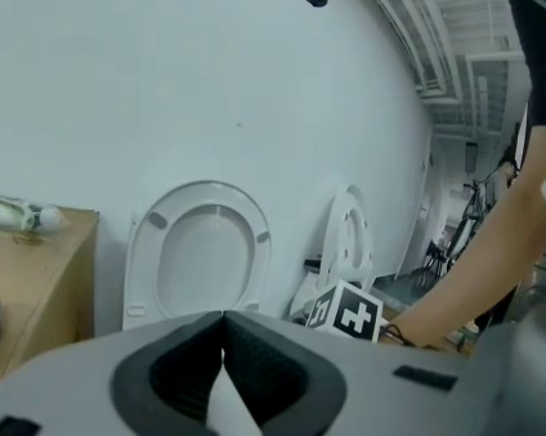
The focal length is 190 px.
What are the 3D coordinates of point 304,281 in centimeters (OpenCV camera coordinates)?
(17.2, 32.8, 101.9)

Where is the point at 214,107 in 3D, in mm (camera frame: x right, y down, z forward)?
(-170, -356, 548)

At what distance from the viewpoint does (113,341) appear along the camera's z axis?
5.5 cm

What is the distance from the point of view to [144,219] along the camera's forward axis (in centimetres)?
30.5

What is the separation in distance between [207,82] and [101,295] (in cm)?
78.0

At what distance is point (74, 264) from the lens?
0.673 ft

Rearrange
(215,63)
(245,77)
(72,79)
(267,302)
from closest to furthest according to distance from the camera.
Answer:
(72,79) < (215,63) < (245,77) < (267,302)

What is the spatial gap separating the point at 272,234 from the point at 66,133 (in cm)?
79.9

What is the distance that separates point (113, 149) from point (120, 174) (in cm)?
7.2

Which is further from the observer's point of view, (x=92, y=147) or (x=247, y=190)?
(x=247, y=190)

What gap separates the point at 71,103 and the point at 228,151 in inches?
19.59

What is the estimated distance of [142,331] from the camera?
0.223 ft

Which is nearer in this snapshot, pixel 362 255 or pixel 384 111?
pixel 362 255

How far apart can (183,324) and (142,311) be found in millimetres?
346

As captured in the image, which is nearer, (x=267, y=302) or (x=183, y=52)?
(x=183, y=52)

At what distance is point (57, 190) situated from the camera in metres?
0.313

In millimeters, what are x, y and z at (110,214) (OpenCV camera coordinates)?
(-453, -11, 423)

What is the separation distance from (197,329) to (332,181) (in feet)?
3.258

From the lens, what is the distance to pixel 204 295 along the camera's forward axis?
0.422m

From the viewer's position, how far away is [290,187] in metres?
0.820

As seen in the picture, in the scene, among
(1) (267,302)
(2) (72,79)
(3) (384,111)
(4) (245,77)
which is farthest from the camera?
(3) (384,111)

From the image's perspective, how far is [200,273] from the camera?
410 mm

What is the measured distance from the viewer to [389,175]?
1.417m
